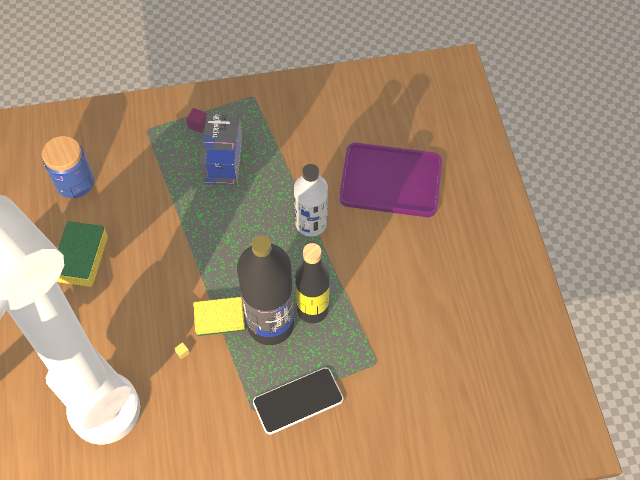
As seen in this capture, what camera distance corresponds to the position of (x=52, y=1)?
10.318 feet

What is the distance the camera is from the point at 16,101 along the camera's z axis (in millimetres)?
2929

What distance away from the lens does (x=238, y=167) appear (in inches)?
69.88

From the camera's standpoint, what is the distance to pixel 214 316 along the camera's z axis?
62.91 inches

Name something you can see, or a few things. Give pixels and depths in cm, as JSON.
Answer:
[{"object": "sponge", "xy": [219, 316], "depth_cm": 159.8}, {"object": "bottle", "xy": [266, 291], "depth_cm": 139.9}]

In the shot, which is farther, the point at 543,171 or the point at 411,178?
the point at 543,171

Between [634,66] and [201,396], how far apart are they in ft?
7.010

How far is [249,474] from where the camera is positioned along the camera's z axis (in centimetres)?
149.0

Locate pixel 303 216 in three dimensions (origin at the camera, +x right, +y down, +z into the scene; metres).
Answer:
(-0.031, -0.044, 1.649)

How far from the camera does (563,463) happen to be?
1500 mm

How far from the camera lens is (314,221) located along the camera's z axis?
166.0 cm

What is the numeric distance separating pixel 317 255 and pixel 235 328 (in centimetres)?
26.5

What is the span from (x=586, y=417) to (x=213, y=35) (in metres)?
2.032

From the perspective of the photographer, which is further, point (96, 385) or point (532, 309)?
point (532, 309)

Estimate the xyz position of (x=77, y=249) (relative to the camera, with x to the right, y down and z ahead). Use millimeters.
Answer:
(-459, 18, 1651)

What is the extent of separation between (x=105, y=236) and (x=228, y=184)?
0.264m

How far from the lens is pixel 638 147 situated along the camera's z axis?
2847mm

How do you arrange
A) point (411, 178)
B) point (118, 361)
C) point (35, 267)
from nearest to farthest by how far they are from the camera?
point (35, 267) → point (118, 361) → point (411, 178)
